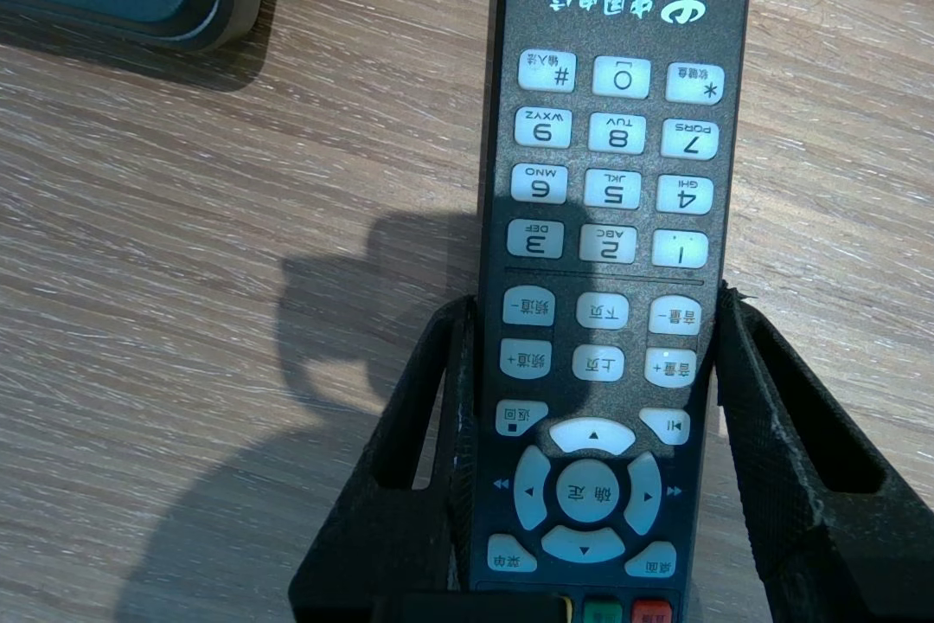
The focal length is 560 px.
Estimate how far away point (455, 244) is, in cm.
12.9
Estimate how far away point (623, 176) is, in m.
0.11
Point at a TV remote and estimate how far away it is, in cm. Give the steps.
Position in the image: (611, 174)
Endpoints: (478, 296), (714, 315)
Apparent size = √((714 - 478)² + (315 - 296)²) = 237 px
True size ≈ 4.7 cm
Depth = focal length · true size / apparent size = 560 · 4.7 / 237 = 11.1 cm
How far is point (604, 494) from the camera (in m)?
0.11
